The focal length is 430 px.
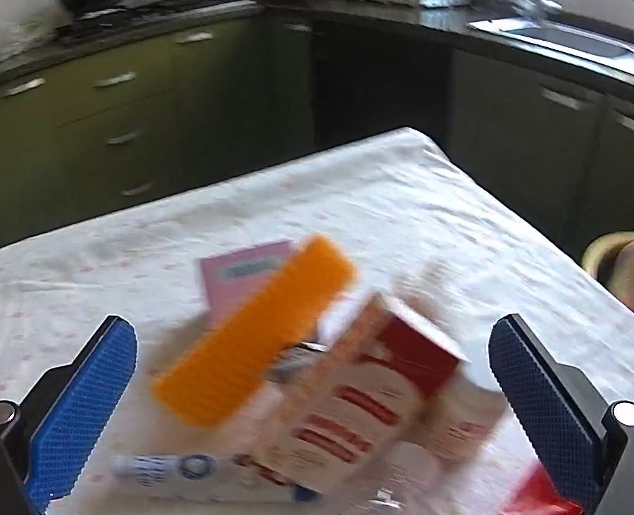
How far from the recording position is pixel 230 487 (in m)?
0.225

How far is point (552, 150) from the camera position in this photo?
0.832 m

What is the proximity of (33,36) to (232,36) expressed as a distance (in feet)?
2.708

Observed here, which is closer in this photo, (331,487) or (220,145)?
(331,487)

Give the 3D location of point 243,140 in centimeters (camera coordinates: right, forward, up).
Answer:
(-30.1, 170.6, 47.4)

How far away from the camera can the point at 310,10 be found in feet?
4.135

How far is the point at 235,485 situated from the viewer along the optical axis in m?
0.225

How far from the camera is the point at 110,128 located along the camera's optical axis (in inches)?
53.48

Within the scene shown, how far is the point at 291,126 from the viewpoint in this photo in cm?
166.6

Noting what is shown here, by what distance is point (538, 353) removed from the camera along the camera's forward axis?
8.8cm

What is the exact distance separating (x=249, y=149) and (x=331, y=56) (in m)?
0.598

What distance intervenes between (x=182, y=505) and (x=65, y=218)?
1495mm

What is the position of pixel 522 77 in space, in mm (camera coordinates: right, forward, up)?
(453, 808, 379)

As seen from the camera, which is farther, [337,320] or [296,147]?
[296,147]

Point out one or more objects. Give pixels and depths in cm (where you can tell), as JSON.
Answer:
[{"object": "pink box", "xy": [247, 275], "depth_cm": 31.0}, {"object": "sink", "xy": [617, 50]}, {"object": "table", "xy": [381, 197], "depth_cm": 48.1}, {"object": "tube", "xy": [198, 475], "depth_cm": 22.2}]

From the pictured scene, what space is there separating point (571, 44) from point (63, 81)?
154.7cm

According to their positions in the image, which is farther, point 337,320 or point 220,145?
point 220,145

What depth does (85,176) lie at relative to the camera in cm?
139.1
